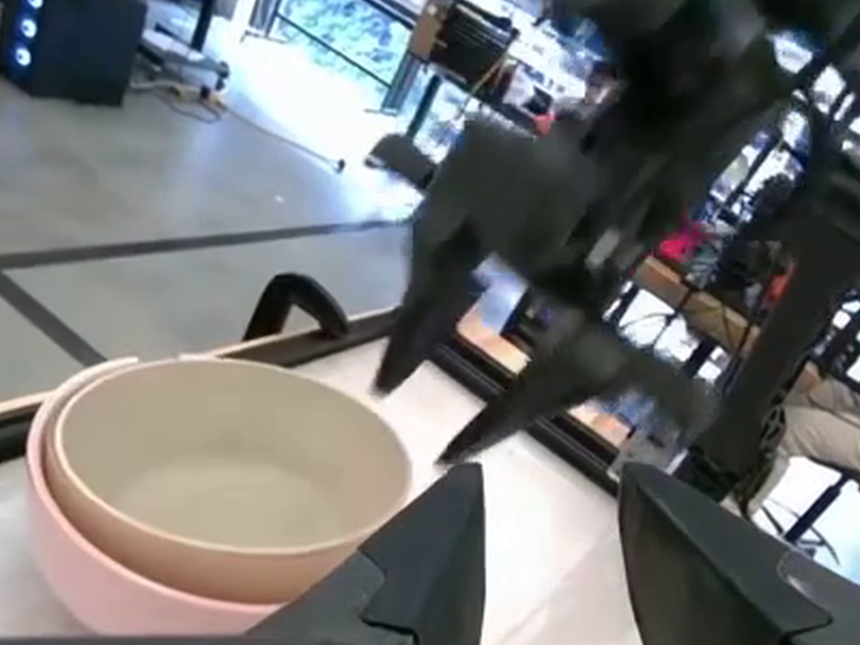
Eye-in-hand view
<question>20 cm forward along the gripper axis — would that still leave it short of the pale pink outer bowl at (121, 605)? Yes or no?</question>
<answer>No.</answer>
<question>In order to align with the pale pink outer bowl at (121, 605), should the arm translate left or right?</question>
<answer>left</answer>
